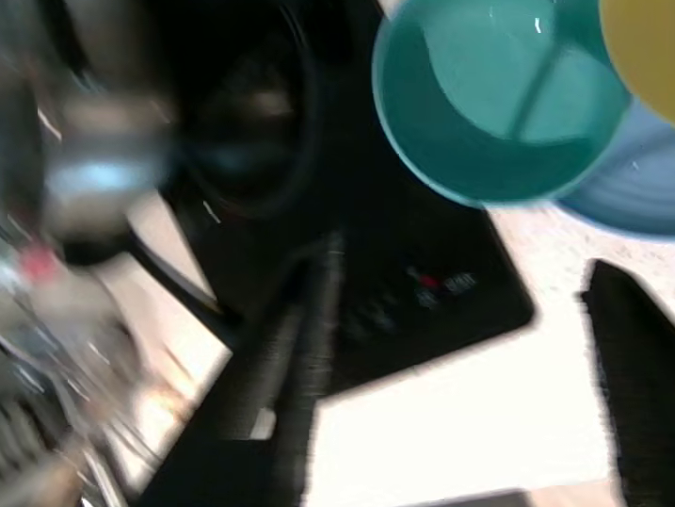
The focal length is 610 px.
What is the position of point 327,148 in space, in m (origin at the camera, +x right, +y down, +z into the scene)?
(-0.006, -0.069, 0.415)

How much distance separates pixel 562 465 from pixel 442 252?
0.502 feet

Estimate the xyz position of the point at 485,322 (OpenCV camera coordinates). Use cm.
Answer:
(9.1, 4.3, 37.0)

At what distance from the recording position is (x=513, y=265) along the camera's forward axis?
13.73 inches

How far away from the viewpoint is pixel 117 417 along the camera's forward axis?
734mm

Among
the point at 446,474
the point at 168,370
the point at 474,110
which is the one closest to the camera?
the point at 474,110

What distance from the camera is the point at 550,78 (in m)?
0.28

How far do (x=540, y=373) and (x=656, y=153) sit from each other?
14.7cm

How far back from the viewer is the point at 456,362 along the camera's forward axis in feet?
1.30

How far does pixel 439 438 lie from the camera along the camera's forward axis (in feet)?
1.39

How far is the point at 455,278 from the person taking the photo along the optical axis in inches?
14.77

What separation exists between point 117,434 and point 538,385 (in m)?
0.57

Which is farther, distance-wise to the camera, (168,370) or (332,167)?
(168,370)

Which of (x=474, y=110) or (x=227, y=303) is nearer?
(x=474, y=110)

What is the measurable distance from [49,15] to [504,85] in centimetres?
32.6

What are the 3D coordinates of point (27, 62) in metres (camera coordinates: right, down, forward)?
(-0.212, -0.131, 0.454)

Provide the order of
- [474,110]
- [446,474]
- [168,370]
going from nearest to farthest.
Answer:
[474,110], [446,474], [168,370]

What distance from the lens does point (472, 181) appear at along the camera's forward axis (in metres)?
0.28

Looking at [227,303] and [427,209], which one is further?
[227,303]

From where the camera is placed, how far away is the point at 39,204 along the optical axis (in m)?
0.51

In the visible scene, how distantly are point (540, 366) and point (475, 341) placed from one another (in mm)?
44

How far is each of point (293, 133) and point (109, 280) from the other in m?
0.37

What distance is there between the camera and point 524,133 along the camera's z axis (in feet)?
0.96
